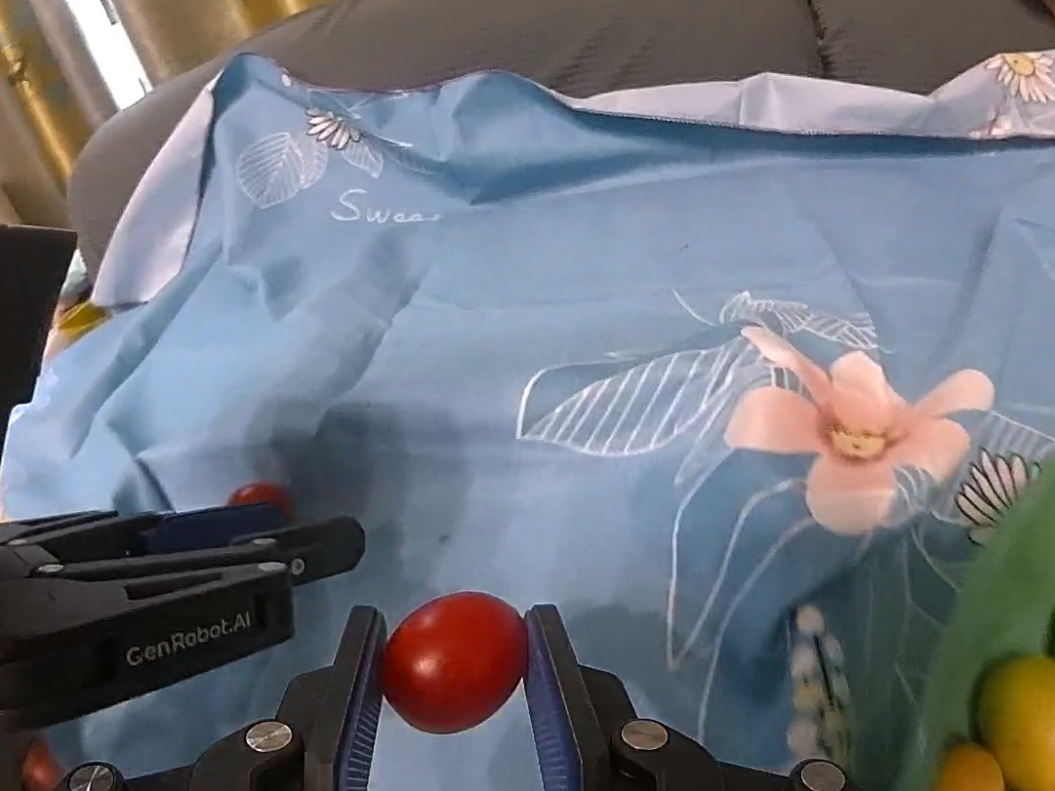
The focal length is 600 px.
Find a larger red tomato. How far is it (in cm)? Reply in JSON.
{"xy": [454, 662], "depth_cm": 10.5}
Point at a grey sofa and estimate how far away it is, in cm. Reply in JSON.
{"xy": [653, 23], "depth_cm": 32.7}
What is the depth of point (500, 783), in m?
0.146
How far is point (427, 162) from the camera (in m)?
0.384
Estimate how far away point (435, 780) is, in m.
0.152
